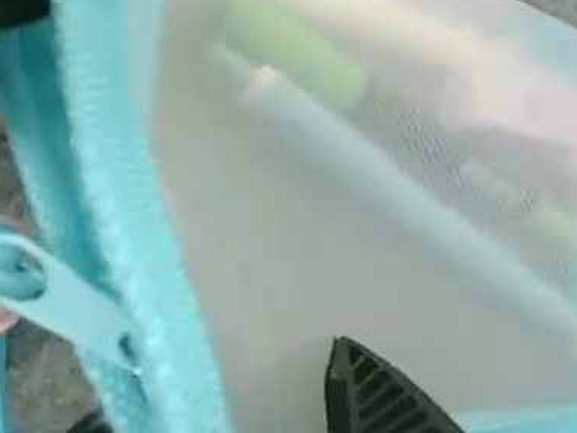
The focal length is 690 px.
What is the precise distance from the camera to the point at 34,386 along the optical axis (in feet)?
0.633

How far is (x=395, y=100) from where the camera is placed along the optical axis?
0.210m

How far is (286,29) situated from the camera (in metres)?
0.200

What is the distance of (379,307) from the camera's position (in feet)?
0.664

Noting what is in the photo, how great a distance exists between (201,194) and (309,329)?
0.157 feet

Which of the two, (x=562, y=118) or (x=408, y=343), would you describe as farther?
(x=562, y=118)

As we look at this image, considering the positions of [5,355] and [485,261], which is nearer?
[5,355]

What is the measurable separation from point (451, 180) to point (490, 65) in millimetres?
40

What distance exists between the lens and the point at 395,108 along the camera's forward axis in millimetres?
210

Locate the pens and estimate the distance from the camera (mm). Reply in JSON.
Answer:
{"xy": [313, 59], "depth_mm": 202}

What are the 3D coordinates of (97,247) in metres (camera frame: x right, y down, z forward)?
(-0.026, 0.004, 0.097)

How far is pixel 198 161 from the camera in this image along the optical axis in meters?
0.188

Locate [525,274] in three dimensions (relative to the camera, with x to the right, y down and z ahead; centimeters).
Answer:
(7.7, 1.9, 22.2)

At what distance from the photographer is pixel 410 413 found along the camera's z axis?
0.333 feet

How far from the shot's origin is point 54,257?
0.095 metres

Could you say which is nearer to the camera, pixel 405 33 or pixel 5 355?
pixel 5 355

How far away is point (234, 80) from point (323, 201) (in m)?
0.043

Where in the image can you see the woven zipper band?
(137, 254)

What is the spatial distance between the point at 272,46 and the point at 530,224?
101 millimetres
